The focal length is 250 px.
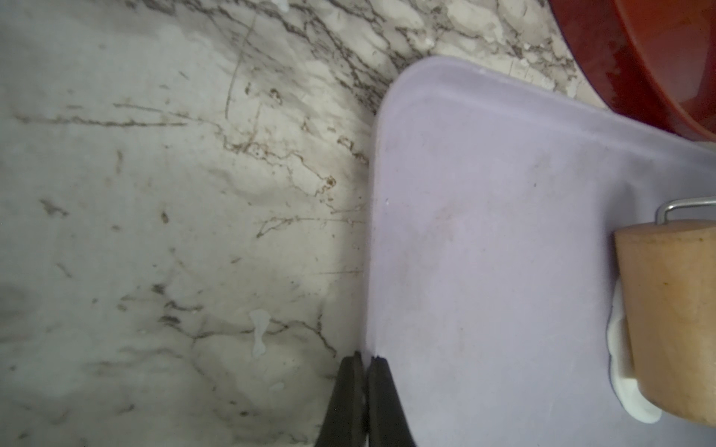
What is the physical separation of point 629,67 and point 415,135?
0.121 meters

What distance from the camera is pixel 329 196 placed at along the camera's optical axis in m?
0.097

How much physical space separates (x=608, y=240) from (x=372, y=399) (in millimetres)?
167

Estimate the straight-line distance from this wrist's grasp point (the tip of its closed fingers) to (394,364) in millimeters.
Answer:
16

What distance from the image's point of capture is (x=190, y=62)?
8.1 centimetres

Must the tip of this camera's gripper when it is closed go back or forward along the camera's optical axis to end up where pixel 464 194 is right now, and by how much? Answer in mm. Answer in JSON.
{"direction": "forward", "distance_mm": 19}

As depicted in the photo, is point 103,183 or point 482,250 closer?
point 103,183

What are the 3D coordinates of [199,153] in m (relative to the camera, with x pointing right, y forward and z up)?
(-0.053, 0.083, 0.023)

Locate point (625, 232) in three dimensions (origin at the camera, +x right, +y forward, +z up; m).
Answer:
(0.149, 0.142, -0.002)

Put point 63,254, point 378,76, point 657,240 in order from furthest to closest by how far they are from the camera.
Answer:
1. point 657,240
2. point 378,76
3. point 63,254

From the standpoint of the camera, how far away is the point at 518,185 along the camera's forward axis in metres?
0.124

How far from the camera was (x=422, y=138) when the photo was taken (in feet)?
0.353

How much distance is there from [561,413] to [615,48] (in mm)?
179

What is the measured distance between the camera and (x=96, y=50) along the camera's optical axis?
73mm

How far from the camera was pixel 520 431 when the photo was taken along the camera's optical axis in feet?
0.409

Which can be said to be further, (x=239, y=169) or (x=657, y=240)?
(x=657, y=240)

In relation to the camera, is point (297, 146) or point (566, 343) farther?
point (566, 343)

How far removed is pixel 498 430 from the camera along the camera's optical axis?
12.0 centimetres

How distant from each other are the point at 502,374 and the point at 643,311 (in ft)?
0.299

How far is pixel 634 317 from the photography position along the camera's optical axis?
0.463 feet

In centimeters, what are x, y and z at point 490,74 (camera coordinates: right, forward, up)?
(5.6, 10.9, 6.2)

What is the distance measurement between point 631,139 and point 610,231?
0.172ft

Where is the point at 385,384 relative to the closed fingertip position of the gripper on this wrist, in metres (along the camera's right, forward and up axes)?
(0.007, -0.017, 0.005)

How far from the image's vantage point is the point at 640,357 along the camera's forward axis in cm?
14.2

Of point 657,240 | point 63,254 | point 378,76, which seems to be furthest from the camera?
point 657,240

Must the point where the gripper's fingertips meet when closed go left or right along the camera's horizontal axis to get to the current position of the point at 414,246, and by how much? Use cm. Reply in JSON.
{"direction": "right", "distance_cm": 2.2}

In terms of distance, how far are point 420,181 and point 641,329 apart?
152 millimetres
